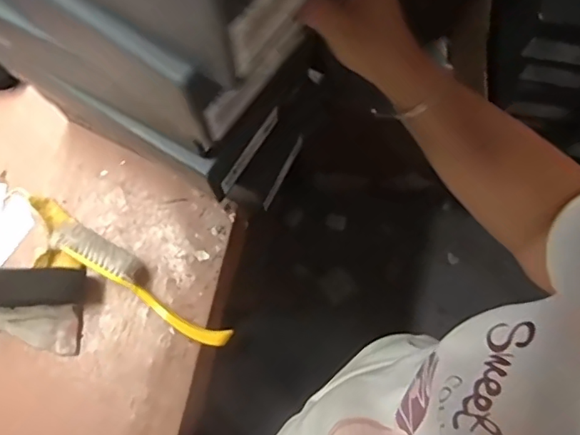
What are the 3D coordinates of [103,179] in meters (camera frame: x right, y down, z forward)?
(-0.236, -0.048, 0.659)

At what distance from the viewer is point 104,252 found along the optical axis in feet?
1.940

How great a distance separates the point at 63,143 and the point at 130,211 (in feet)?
0.422

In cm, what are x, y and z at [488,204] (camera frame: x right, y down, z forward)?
(16.7, -1.1, 45.7)

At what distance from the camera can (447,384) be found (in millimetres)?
307

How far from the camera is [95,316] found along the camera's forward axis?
615mm

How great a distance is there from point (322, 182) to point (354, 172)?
82 millimetres

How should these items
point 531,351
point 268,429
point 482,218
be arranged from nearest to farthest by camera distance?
1. point 531,351
2. point 482,218
3. point 268,429

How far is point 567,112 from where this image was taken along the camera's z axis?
988mm

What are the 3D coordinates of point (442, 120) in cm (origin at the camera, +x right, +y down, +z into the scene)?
(11.9, -7.6, 42.0)

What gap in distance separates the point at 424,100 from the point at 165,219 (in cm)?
35.8

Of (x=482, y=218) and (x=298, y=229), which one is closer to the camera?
(x=482, y=218)

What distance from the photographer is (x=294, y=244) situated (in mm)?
1306

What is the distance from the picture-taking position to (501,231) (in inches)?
18.40

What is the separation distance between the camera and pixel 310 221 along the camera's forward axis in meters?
1.336

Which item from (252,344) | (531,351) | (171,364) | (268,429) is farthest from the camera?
(252,344)

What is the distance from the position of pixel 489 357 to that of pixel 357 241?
1029 millimetres

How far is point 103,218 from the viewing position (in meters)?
0.647

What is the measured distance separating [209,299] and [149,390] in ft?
0.399

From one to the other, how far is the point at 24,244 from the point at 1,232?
0.036 m

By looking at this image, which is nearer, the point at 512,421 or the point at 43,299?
the point at 512,421

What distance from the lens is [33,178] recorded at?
661mm

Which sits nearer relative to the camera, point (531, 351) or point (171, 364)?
point (531, 351)
